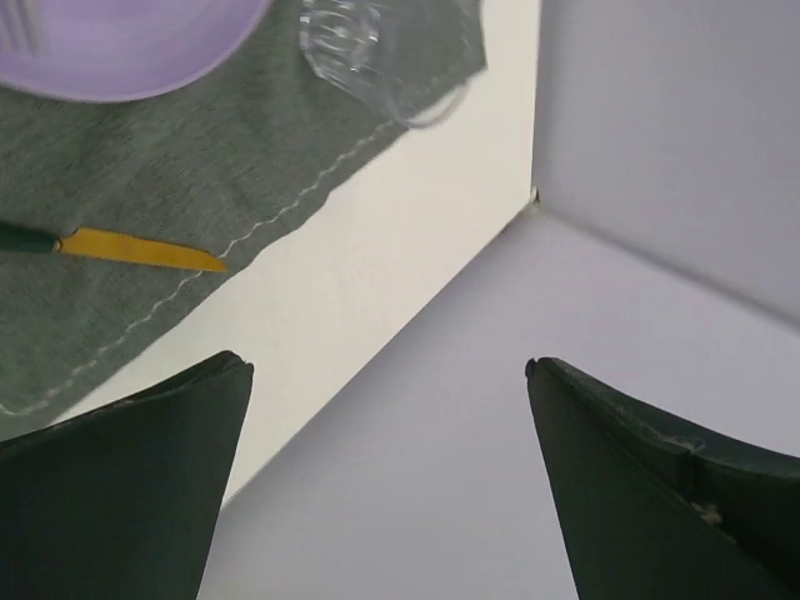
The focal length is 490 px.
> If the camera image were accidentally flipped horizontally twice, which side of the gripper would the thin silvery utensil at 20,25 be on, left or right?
left
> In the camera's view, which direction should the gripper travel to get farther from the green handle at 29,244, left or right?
right
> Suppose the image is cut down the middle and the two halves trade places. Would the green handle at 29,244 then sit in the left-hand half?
no
